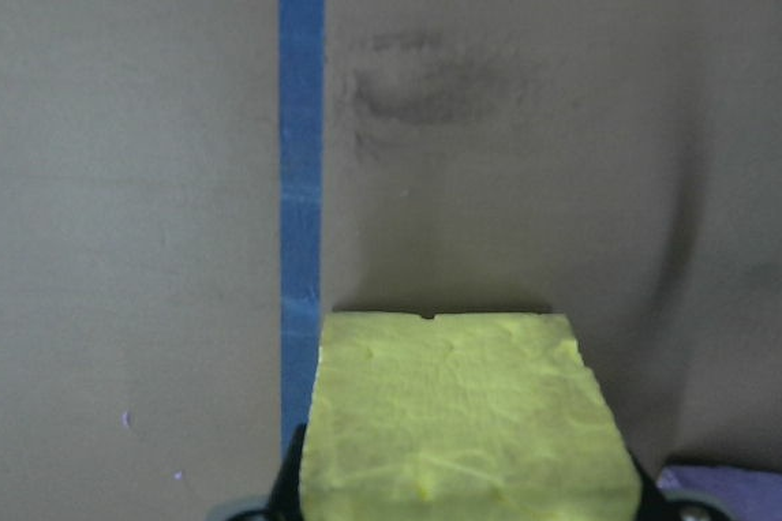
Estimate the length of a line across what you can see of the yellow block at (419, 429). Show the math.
True span ≈ 6.1 cm
Edges: (309, 429), (616, 429)
Span in pixels = 616 - 309 = 307 px
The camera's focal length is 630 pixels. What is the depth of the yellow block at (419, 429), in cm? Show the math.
Distance from the camera = focal length × true span / span in pixels = 630 × 6.1 / 307 = 12.5 cm
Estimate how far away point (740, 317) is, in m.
0.166
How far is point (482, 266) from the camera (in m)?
0.160
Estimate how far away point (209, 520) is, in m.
0.182
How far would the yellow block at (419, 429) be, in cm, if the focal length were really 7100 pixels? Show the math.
Distance from the camera = focal length × true span / span in pixels = 7100 × 6.1 / 307 = 141.1 cm
